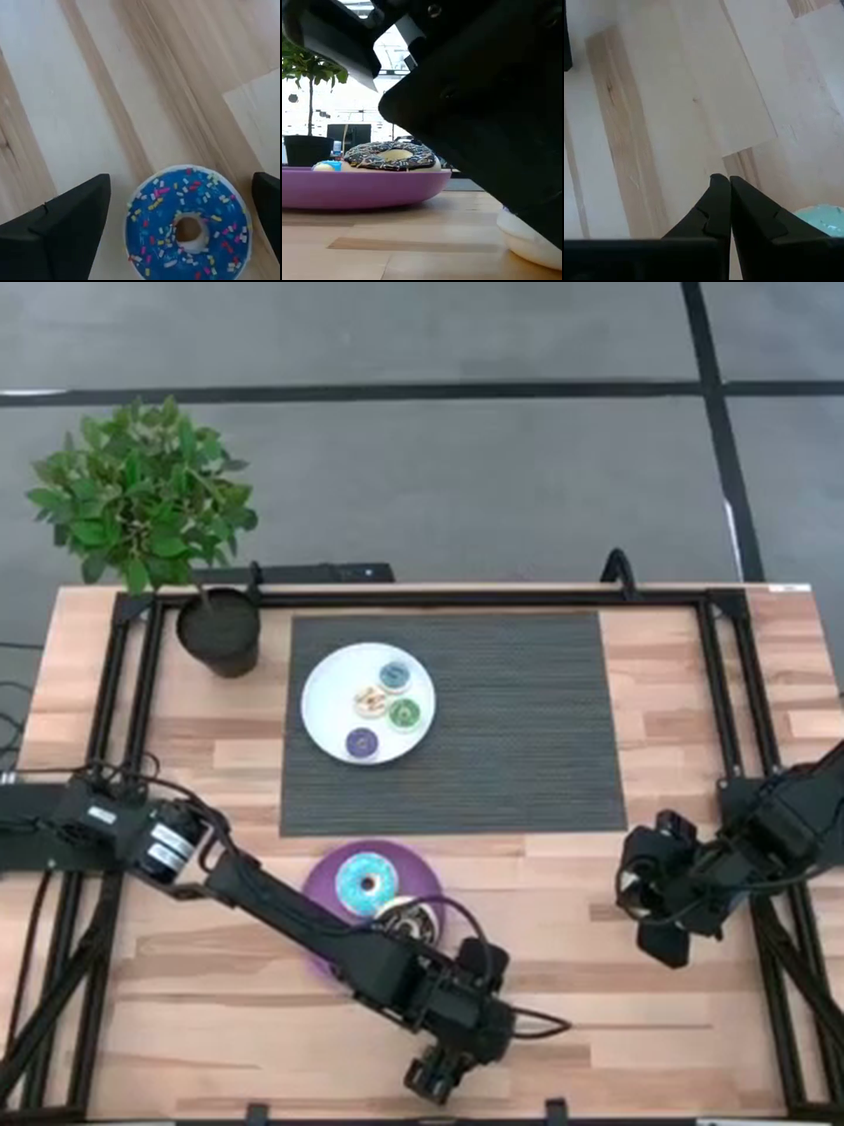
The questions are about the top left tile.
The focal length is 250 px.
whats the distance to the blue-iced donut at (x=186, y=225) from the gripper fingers That's about 0.027 meters.
